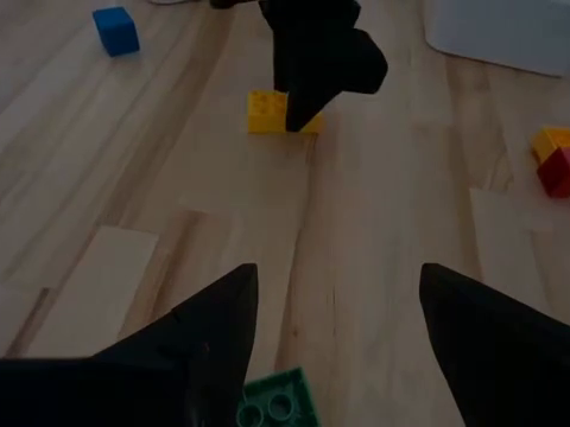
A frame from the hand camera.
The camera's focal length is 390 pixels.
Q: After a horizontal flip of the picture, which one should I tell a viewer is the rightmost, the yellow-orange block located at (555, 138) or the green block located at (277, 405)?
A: The green block.
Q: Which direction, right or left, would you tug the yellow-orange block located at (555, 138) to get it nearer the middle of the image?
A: Left.
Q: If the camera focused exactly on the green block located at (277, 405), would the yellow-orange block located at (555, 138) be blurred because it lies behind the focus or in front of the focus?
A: Behind the focus.
